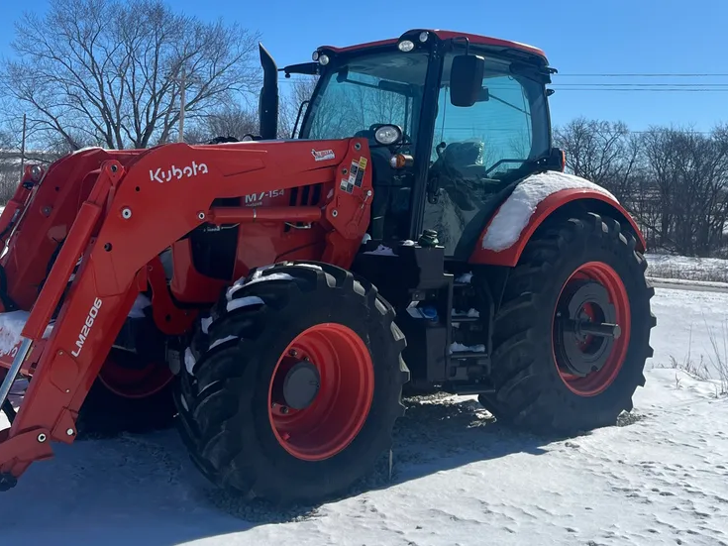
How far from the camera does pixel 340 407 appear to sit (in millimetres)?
4168

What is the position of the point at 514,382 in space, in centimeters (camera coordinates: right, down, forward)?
(100, 72, 501)

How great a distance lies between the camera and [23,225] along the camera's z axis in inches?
162

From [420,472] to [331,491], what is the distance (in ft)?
2.10

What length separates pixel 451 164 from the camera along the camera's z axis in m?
5.16

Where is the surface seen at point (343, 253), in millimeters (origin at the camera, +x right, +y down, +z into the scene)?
(-128, -122, 4636)

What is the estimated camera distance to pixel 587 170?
1531 inches

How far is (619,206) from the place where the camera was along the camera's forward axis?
18.5ft

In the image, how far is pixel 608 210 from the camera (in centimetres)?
576

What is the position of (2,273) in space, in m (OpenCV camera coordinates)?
(-1.97, 0.00, 4.10)

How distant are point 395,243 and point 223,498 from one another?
1.88m

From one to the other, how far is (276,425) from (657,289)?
1473cm

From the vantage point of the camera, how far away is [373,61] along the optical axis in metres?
5.38

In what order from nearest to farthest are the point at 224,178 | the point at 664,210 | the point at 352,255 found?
the point at 224,178 → the point at 352,255 → the point at 664,210

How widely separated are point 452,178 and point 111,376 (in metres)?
2.65

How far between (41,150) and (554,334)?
28478mm

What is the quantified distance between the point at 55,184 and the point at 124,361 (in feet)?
4.57

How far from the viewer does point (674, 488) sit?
4048 millimetres

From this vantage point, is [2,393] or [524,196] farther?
[524,196]

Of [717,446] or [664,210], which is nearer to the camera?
[717,446]

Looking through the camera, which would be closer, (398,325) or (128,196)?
(128,196)

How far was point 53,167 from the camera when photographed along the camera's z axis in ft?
13.8

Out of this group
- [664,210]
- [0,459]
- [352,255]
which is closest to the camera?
[0,459]
